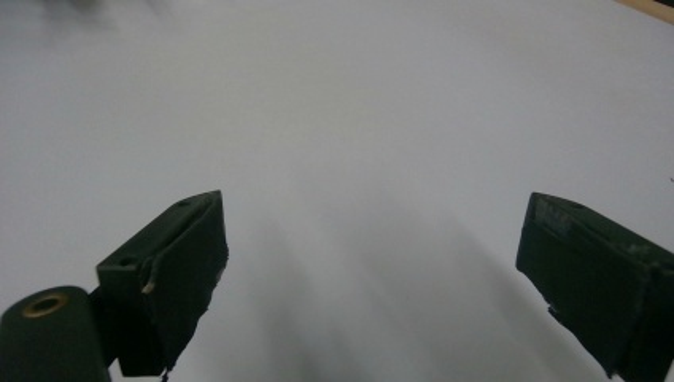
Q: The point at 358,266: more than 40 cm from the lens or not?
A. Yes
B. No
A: B.
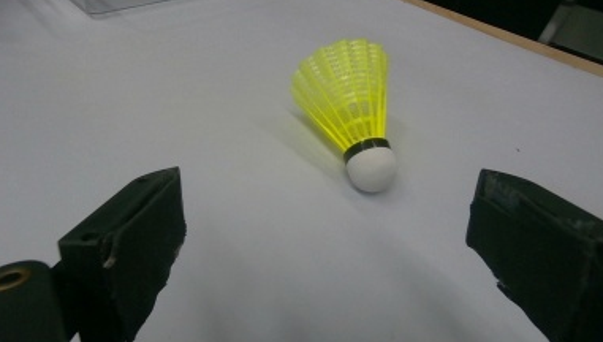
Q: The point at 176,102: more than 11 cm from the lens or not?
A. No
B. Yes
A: B.
